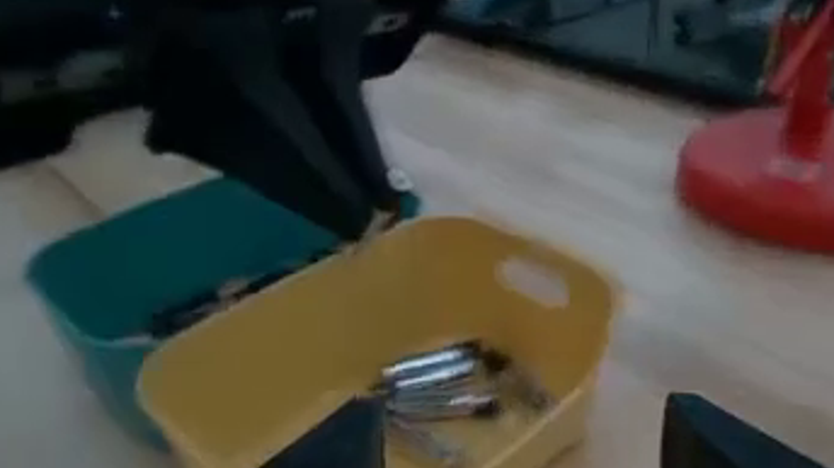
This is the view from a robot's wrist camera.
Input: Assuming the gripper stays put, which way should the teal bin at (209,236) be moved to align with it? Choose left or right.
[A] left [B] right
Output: B
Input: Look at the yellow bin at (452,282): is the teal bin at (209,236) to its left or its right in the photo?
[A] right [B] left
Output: B
